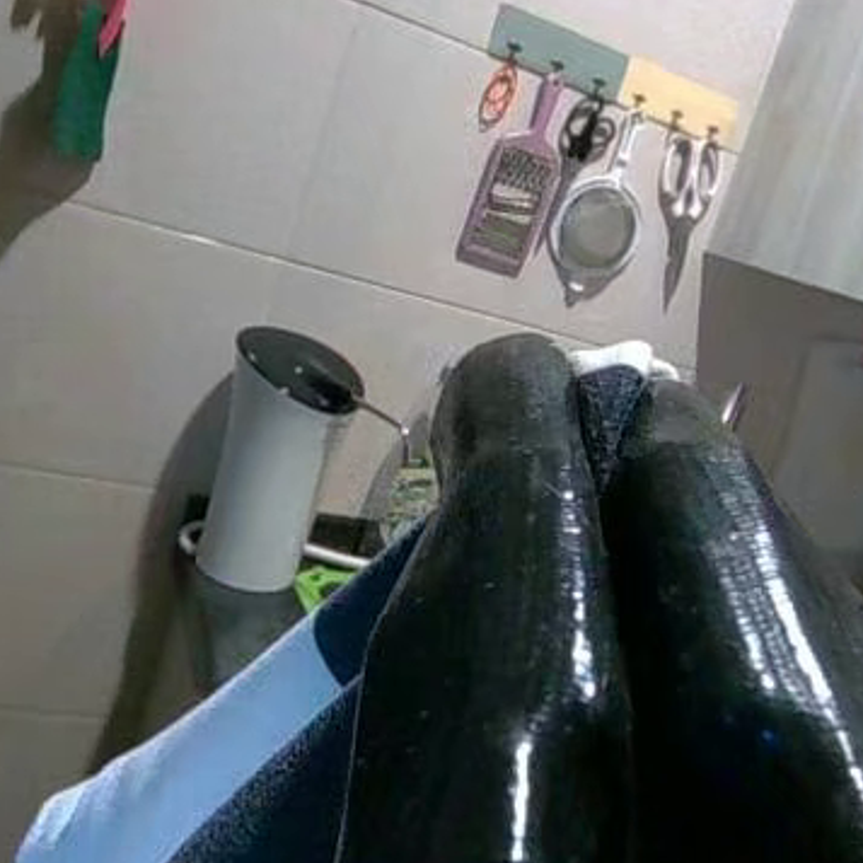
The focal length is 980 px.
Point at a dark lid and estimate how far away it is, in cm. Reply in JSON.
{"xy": [291, 361], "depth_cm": 95.4}
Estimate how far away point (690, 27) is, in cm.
107.1
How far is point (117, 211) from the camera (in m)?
0.90
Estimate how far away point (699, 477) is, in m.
0.07
